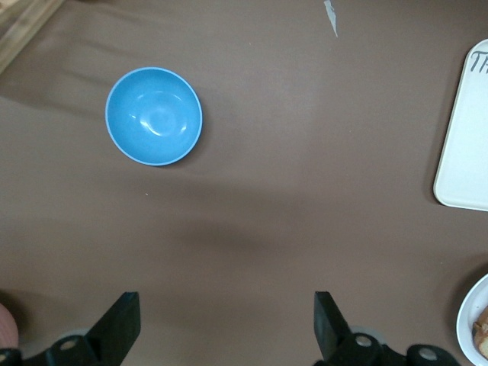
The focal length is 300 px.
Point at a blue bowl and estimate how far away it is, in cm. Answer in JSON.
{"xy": [153, 110], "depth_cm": 44.4}
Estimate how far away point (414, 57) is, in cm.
45.5
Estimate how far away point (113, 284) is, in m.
0.510
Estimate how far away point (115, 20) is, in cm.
43.4
